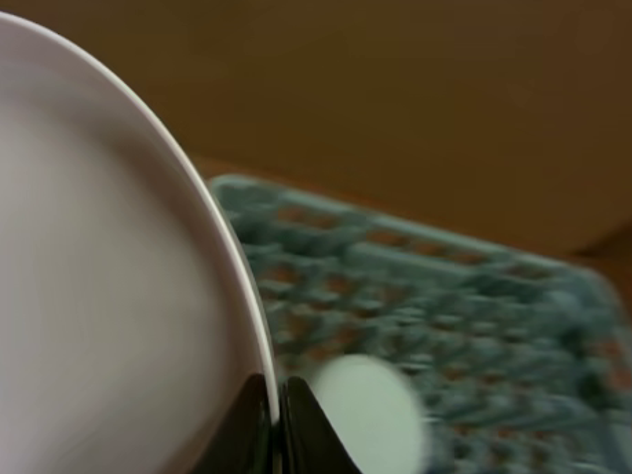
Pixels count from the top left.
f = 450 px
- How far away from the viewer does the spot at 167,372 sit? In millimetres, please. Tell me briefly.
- The depth of the spot at 167,372 is 103 millimetres.
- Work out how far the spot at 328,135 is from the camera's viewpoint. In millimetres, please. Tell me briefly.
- Measured from the camera, the spot at 328,135 is 510 millimetres away.
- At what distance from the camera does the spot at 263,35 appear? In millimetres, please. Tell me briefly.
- The camera sees the spot at 263,35 at a depth of 402 millimetres.
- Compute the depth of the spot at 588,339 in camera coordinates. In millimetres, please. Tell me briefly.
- In camera coordinates, the spot at 588,339 has a depth of 533 millimetres.
